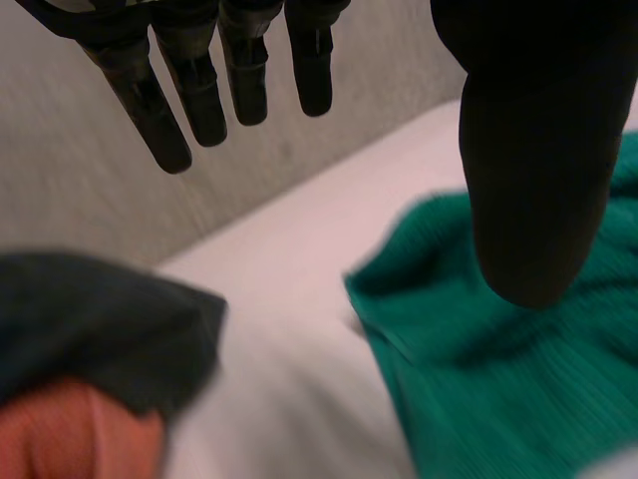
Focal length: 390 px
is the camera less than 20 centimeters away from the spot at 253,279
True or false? false
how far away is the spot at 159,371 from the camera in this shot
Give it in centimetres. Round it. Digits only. 27
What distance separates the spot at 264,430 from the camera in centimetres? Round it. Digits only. 26
